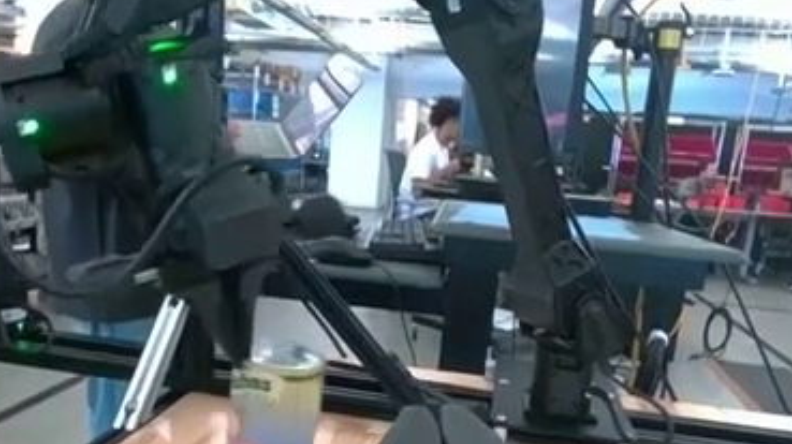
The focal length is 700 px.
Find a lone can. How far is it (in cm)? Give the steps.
Location: (273, 423)
Endpoints: (235, 416), (316, 422)
Size in the image = sqrt((316 - 235)^2 + (422 - 416)^2) = 81 px
Physical size: about 5.9 cm
Depth = focal length * physical size / size in the image = 700 * 5.9 / 81 = 51.0 cm
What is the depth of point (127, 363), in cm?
74.2
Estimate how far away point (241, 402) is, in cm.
50.2
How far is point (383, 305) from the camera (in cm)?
123.0
